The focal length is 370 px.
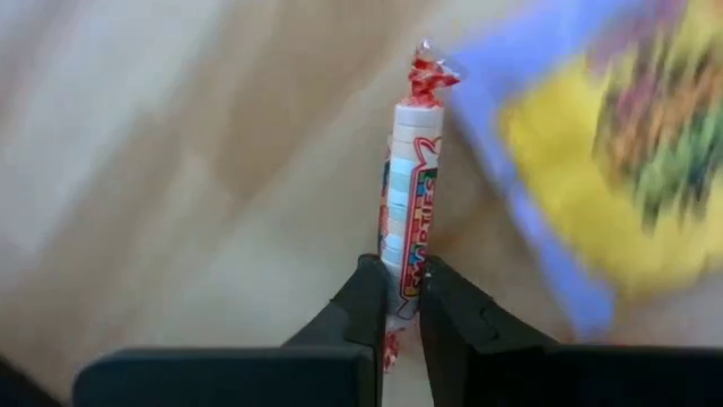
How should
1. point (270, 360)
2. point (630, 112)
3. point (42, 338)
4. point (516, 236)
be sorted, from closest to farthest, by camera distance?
point (270, 360) → point (630, 112) → point (516, 236) → point (42, 338)

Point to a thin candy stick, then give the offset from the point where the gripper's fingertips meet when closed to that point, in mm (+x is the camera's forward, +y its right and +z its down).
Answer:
(408, 192), offset (-21, 0, -22)

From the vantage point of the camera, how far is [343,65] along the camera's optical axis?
0.098m

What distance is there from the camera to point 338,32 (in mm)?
96

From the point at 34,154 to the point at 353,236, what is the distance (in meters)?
0.102

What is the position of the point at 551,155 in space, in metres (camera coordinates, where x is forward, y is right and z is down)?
(0.089, 0.046, -0.013)

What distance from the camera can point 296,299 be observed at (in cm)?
11.8

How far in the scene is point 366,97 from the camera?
0.327 ft

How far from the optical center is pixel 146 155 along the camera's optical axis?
0.359 ft

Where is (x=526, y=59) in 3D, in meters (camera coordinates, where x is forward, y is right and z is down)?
(0.089, 0.040, -0.036)

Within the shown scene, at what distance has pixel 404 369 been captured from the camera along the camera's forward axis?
0.121m

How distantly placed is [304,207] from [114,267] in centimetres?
6.9

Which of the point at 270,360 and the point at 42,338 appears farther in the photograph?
the point at 42,338

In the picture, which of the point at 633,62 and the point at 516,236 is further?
the point at 516,236

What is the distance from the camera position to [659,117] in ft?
0.281

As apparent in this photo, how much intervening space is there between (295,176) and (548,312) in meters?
0.087

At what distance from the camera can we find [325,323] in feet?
0.215

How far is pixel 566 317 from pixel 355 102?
9.0cm
